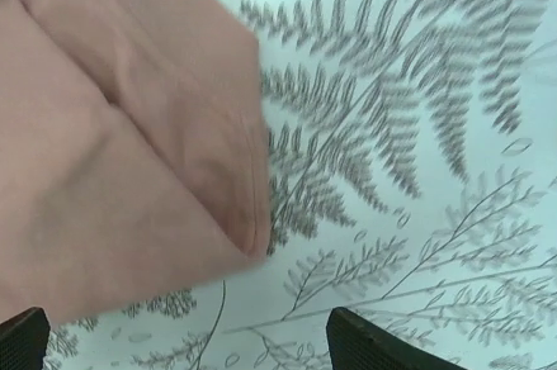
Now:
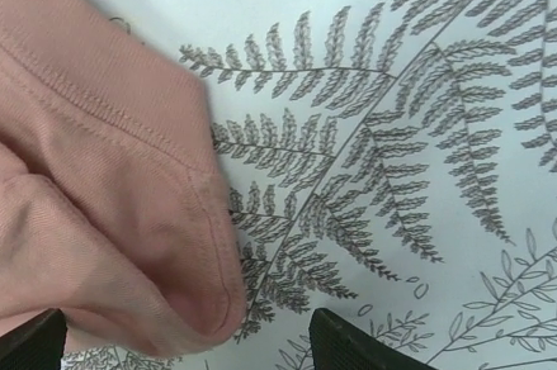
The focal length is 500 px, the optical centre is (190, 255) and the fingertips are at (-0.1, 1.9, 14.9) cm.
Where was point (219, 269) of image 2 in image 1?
[253, 201]
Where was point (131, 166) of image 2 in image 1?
[191, 103]
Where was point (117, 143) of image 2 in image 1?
[181, 81]
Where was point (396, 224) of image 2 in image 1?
[391, 165]
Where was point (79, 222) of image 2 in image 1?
[151, 154]
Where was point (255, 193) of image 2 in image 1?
[286, 132]
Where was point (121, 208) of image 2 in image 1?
[175, 134]
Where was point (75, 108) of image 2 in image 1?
[151, 43]
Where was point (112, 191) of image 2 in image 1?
[170, 118]
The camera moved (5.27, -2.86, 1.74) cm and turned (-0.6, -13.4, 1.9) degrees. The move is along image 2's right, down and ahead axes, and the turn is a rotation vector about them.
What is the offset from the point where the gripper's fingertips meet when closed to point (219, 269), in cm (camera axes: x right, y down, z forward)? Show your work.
Same point in image 1: (253, 201)
Lens distortion: small
Corrected for the turn = (253, 201) rotated by (0.6, 13.4, -1.9) degrees = (376, 188)
Parallax in x = 376 - 219 = 157 px
Pixels from centre = 376 - 190 = 186 px
Depth = (focal length * move right - pixels from centre * move ahead) / parallax = (500 * 5.27 - 186 * 1.74) / 157 = (2635 - 323.64) / 157 = 2311.36 / 157 = 14.7 cm
Right of the camera = (x - centre x) * depth / focal length = (219 - 190) * 14.7 / 500 = 0.9 cm
Down from the camera = (y - centre y) * depth / focal length = (269 - 255) * 14.7 / 500 = 0.4 cm
Offset = (right, down, depth) - fingertips = (0.9, 0.4, 14.7) - (-0.1, 1.9, 14.9) = (1.0, -1.5, -0.2) cm
Would the fingertips close on that exact spot? maybe
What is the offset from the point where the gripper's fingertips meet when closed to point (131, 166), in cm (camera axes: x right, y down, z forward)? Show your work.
Same point in image 1: (191, 103)
Lens distortion: small
Corrected for the turn = (191, 103) rotated by (0.6, 13.4, -1.9) degrees = (305, 91)
Parallax in x = 305 - 131 = 174 px
Pixels from centre = 305 - 190 = 115 px
Depth = (focal length * move right - pixels from centre * move ahead) / parallax = (500 * 5.27 - 115 * 1.74) / 174 = (2635 - 200.1) / 174 = 2434.9 / 174 = 14.0 cm
Right of the camera = (x - centre x) * depth / focal length = (131 - 190) * 14.0 / 500 = -1.7 cm
Down from the camera = (y - centre y) * depth / focal length = (166 - 255) * 14.0 / 500 = -2.5 cm
Offset = (right, down, depth) - fingertips = (-1.7, -2.5, 14.0) - (-0.1, 1.9, 14.9) = (-1.6, -4.4, -0.9) cm
Would the fingertips close on that exact spot? no
